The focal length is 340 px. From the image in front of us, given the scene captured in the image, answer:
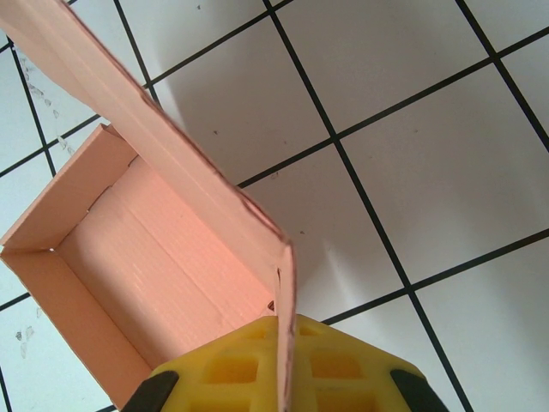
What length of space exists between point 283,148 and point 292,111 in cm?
2.5

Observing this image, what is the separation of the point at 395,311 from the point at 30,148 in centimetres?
29.4

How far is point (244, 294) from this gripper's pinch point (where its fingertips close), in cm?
12.6

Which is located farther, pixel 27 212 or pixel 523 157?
pixel 27 212

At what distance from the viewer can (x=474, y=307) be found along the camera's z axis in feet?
0.609

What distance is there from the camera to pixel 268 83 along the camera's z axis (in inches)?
8.82

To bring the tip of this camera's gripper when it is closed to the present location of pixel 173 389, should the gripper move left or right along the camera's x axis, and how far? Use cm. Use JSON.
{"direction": "left", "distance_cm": 2.0}

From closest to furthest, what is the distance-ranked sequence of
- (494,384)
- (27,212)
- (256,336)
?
(256,336)
(494,384)
(27,212)

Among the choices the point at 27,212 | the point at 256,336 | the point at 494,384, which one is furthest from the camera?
the point at 27,212

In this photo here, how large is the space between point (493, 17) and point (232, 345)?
23.0 centimetres

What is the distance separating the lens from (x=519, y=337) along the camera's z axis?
0.589 feet

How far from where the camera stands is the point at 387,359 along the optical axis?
6.6cm

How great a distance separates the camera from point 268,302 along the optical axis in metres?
0.212

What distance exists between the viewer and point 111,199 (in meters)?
0.240

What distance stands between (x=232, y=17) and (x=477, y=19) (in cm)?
15.4

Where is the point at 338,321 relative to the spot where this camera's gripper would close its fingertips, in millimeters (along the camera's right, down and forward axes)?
(36, 33, 109)

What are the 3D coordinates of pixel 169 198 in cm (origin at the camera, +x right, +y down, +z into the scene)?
(-7.1, -0.7, 23.0)

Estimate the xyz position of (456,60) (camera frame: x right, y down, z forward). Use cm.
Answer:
(10.7, -8.7, 19.7)

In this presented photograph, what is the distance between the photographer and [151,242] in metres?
0.231

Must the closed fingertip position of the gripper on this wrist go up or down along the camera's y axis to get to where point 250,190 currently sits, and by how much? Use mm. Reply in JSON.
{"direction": "up", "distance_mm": 47}

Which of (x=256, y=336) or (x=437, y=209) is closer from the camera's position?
(x=256, y=336)

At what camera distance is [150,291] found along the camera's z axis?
22.9 centimetres

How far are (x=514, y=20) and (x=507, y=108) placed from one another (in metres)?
0.051

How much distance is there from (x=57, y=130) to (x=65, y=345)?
163 millimetres

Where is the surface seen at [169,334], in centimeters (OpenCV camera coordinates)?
(-7.0, 8.3, 22.5)

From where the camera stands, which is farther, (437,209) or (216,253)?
(216,253)

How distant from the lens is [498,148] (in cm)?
18.8
